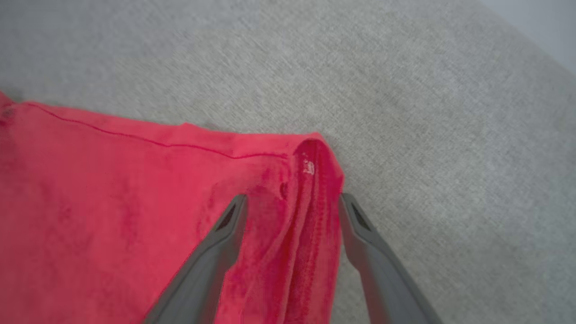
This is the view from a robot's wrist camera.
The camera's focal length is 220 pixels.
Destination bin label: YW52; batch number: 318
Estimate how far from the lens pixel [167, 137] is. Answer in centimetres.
14.2 cm.

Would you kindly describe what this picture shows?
A red piece of fabric with a folded edge lies on a plain grey surface, with two dark gripper fingers reaching in from the bottom of the view.

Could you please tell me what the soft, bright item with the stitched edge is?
It is a piece of red fabric, possibly a garment or cloth.

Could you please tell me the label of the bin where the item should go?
Bin YW52

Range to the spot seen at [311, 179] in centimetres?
13.5 cm.

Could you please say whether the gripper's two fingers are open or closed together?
The two fingers are open, with a gap between them.

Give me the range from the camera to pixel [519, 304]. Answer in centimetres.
13.6 cm.

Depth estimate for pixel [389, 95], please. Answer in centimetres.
16.3 cm.

